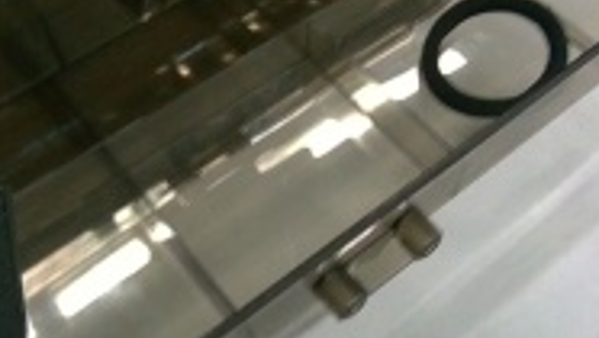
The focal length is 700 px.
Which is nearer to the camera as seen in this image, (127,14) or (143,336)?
(127,14)

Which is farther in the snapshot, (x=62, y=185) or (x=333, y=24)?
(x=333, y=24)

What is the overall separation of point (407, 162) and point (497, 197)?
0.033 meters

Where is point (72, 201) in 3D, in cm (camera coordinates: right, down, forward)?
(-7.0, 1.0, 21.4)

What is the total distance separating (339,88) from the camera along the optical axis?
26.4 cm

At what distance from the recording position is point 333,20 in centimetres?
24.1

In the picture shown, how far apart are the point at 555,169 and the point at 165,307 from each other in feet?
0.455

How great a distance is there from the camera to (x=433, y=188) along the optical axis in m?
0.178

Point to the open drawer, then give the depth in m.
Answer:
[256, 220], 0.233 m

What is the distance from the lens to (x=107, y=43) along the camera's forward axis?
7.20 inches

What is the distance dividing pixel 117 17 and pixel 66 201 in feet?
0.209

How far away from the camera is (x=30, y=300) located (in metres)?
0.220

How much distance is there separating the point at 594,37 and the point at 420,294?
0.320 feet

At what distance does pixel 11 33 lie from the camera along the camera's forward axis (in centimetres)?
16.2

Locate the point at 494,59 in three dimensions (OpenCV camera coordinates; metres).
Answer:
(0.074, -0.042, 0.269)

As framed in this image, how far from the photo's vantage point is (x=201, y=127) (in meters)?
0.230

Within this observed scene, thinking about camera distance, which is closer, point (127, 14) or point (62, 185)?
point (127, 14)

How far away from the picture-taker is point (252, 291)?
0.219 m

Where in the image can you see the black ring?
[491, 53]
